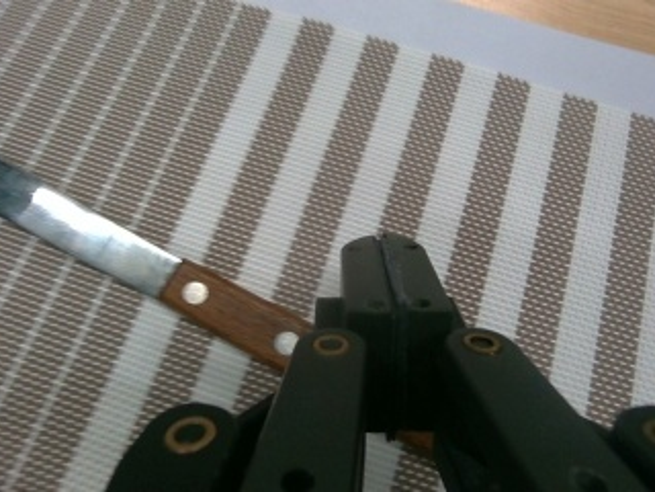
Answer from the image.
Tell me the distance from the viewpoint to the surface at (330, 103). That's 14cm.
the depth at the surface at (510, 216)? Estimated at 13cm.
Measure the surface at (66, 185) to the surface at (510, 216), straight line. Looks like 13cm.
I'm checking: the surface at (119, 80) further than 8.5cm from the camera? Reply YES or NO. YES
